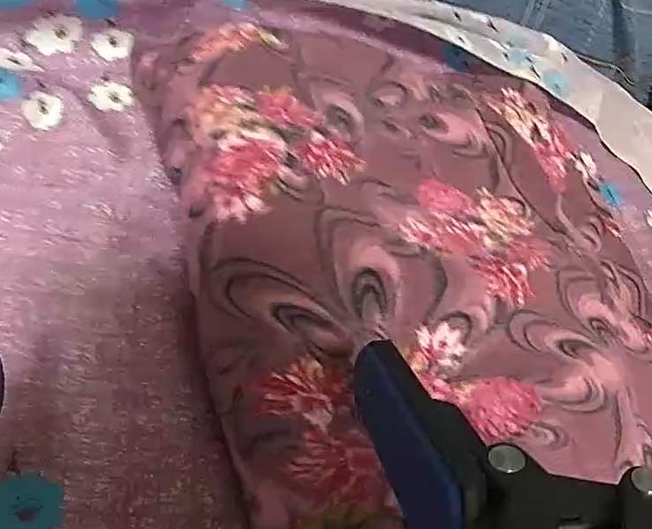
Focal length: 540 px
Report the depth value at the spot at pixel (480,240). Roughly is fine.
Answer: about 189 millimetres
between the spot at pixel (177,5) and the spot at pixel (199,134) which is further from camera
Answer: the spot at pixel (177,5)
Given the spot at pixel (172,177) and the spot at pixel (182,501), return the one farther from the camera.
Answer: the spot at pixel (172,177)
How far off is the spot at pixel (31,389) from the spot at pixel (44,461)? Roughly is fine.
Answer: about 22 millimetres
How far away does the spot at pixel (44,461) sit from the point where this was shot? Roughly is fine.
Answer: about 128 millimetres
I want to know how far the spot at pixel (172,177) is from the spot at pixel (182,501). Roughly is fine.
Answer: about 110 millimetres
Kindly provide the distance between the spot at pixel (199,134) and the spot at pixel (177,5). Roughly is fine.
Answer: about 88 millimetres
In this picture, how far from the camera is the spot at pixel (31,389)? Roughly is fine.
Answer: about 136 millimetres
